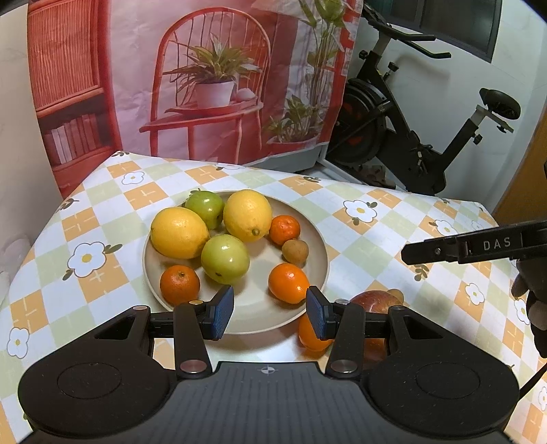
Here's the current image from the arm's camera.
distance from camera to point column 385, row 81? Roughly is fine.
103 cm
What's the depth of point column 229, row 242 in this frame? Roughly is fine.
24 cm
Report the point-to-point distance between point column 229, row 242 and point column 385, row 81. Roughly is fine.
126 cm
From the camera, how far is point column 119, row 159? Roughly is fine.
43 cm
the depth at point column 457, row 219? Roughly is fine.
42 cm
camera to point column 348, row 360 distance pls
Roughly is fine.
6 cm
Say the depth of point column 445, row 379. Roughly is fine.
5 cm
Not the pixel distance, the real one: how far is point column 445, row 379 from point column 119, row 159? Roughly is fine.
54 cm
